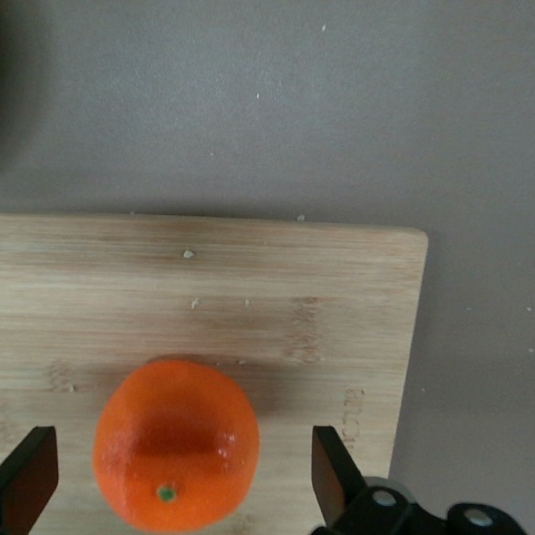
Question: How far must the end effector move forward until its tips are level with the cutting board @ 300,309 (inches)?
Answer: 2 inches from the fingertips.

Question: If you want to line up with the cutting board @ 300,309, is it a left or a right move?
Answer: Easy: right.

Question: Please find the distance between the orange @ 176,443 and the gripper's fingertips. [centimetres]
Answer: 1 centimetre.

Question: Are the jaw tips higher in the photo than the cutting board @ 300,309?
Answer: No.

